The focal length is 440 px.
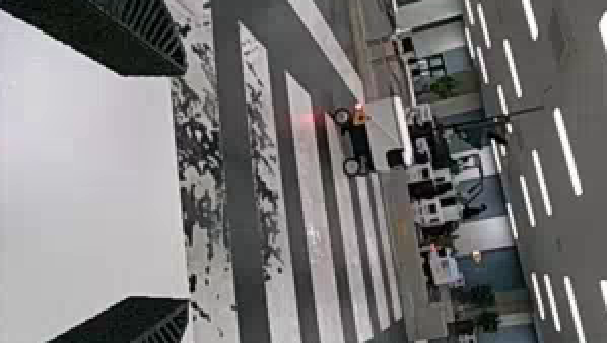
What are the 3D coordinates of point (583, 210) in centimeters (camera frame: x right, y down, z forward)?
(378.6, 51.9, 557.7)

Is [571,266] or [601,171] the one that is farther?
[571,266]

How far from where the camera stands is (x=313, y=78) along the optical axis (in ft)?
14.190

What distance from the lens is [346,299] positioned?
3.740m

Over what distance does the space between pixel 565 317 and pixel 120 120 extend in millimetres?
9772

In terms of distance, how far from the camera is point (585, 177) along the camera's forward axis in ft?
17.205

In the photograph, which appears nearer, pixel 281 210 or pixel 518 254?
pixel 281 210

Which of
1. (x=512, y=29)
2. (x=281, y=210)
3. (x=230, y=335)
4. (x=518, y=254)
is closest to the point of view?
(x=230, y=335)

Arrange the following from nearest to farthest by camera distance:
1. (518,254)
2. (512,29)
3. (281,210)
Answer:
(281,210) < (512,29) < (518,254)

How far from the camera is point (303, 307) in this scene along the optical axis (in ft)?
9.385

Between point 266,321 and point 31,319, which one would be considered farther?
point 266,321

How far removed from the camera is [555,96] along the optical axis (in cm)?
596.3

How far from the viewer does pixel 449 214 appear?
966.2cm

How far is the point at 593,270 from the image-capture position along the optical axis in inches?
223.30

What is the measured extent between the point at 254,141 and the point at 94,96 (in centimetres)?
221.1

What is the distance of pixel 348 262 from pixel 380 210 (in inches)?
84.50

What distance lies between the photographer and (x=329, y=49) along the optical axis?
17.158 feet

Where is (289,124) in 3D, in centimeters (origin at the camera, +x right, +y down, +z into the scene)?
(-9.8, -35.0, 336.6)

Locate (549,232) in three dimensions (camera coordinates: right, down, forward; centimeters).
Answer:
(483.6, 119.9, 818.9)

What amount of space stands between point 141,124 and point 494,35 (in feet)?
35.274

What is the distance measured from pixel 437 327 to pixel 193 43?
5432 mm

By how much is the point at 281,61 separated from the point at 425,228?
24.220 feet

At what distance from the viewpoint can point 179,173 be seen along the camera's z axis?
1.939 meters
